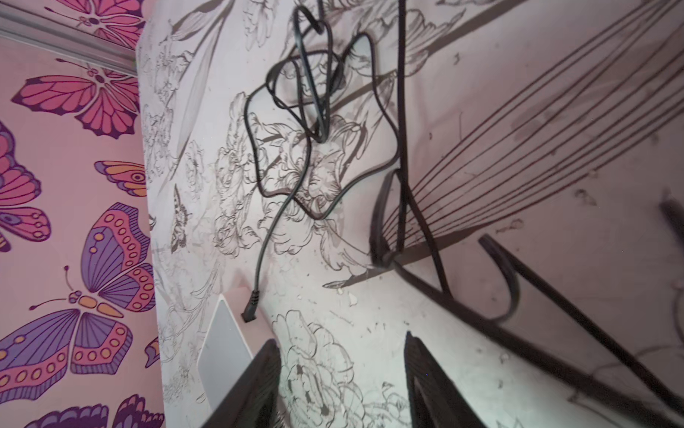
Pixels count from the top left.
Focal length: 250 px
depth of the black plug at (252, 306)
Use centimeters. Approximately 19.1cm
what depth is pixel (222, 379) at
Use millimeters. Approximately 212mm
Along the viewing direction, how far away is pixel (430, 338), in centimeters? Approximately 11.8cm
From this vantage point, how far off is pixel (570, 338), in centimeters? Approximately 8.7cm
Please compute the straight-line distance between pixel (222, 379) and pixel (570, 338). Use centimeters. Approximately 23.5cm
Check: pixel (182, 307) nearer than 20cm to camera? No
